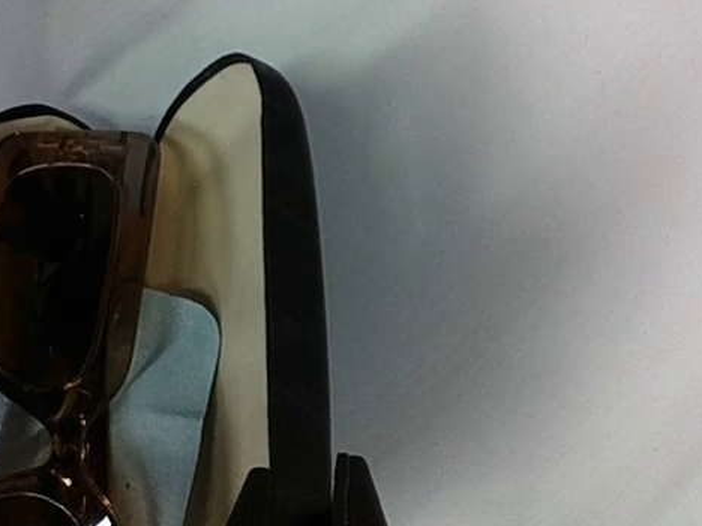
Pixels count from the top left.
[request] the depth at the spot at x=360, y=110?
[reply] Around 0.146 m
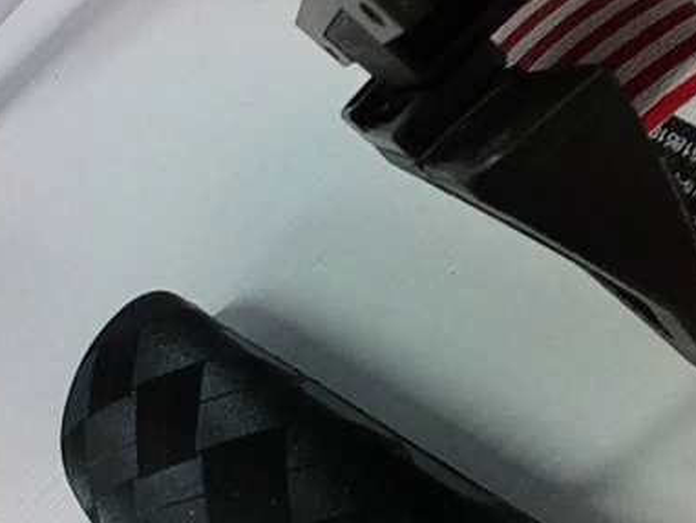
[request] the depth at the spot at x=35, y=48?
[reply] Around 0.412 m
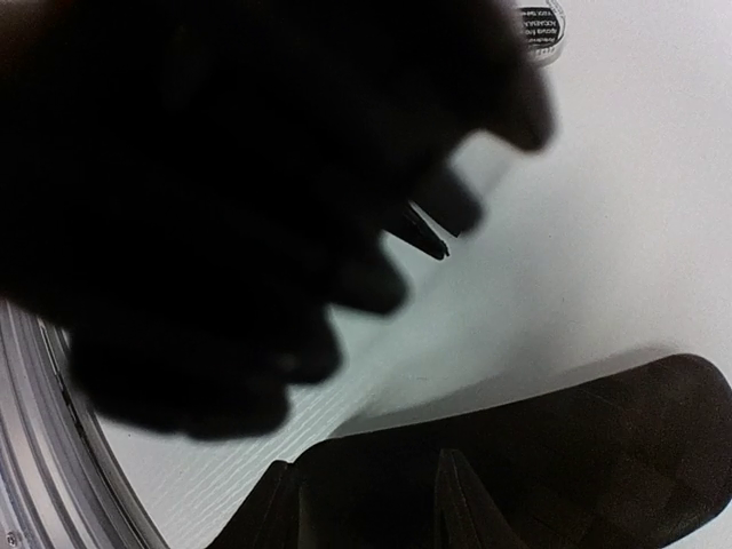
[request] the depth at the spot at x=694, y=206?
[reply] Around 0.137 m
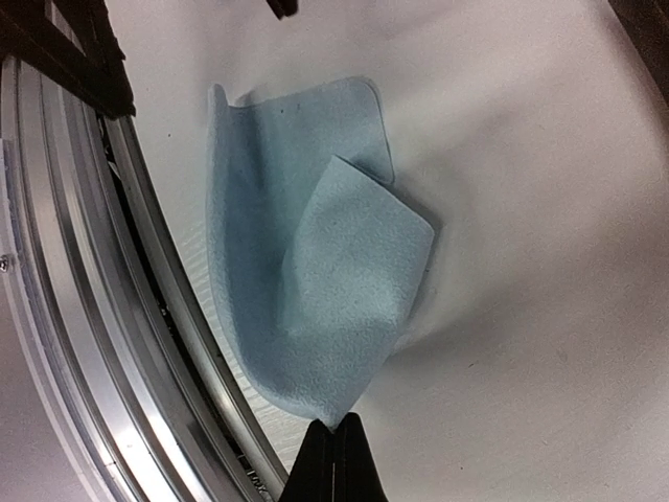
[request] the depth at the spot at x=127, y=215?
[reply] Around 0.145 m
